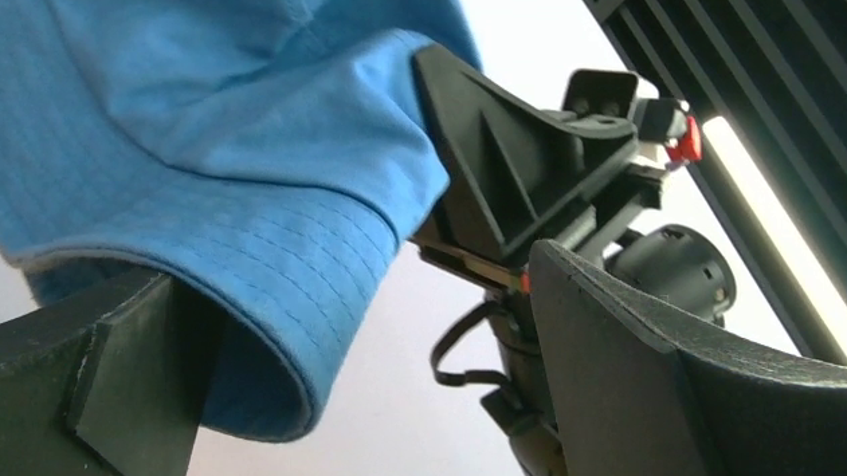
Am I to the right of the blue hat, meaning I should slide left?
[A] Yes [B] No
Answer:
A
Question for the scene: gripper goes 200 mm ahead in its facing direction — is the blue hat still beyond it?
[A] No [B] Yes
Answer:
A
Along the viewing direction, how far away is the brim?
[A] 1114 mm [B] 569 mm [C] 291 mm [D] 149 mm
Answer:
D
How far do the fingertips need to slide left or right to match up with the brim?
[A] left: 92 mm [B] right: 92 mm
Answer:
A
